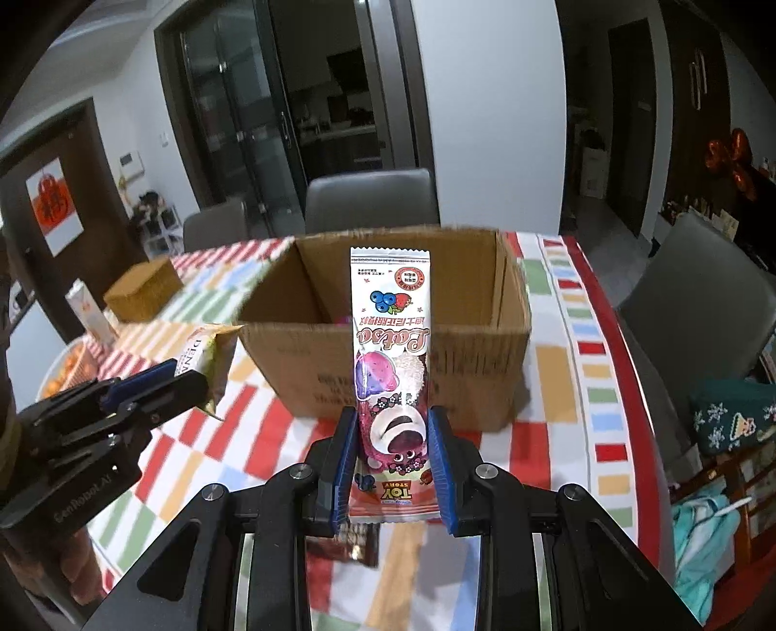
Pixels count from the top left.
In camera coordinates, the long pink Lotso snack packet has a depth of 126 millimetres.
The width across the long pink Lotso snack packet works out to 31 millimetres.
